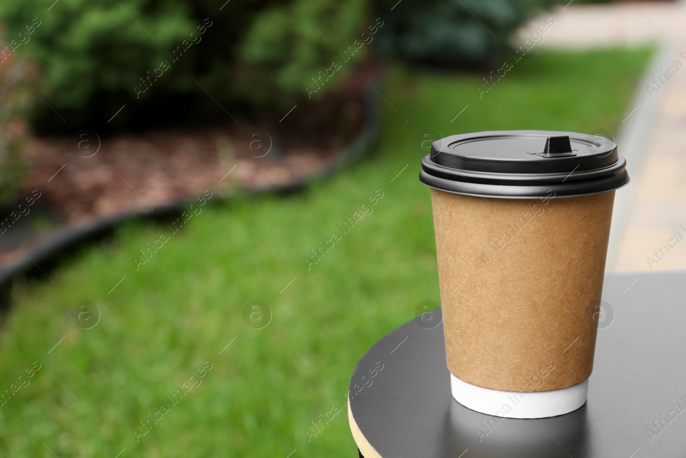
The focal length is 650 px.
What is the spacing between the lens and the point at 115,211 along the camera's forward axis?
4.64m

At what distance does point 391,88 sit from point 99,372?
240 inches

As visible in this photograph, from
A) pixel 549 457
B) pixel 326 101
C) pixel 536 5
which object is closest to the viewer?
pixel 549 457

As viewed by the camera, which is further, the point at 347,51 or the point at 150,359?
the point at 347,51

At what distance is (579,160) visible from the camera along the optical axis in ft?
3.03

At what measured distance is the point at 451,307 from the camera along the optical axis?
3.50ft

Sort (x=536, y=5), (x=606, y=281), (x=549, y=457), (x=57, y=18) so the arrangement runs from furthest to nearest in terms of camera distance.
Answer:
(x=536, y=5)
(x=57, y=18)
(x=606, y=281)
(x=549, y=457)

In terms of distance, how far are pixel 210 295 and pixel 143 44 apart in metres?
2.60

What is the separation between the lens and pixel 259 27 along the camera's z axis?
5387mm

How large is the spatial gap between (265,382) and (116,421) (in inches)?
25.5

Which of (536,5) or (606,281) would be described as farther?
(536,5)

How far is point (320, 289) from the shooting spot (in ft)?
12.1

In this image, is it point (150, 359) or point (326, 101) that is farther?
point (326, 101)

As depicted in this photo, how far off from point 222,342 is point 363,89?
531cm

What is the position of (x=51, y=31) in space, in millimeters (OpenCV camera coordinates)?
(-2320, -1571, 5211)

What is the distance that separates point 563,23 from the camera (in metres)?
16.3

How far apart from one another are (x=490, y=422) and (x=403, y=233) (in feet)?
11.0

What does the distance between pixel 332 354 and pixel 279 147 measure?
3.09 metres

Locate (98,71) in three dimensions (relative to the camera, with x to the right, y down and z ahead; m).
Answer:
(-2.03, -1.31, 5.45)

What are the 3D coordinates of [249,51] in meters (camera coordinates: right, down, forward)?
(-0.78, -1.47, 5.45)

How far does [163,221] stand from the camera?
4.50 m

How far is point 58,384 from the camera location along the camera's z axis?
2.95m

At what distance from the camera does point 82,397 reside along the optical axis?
2.86m
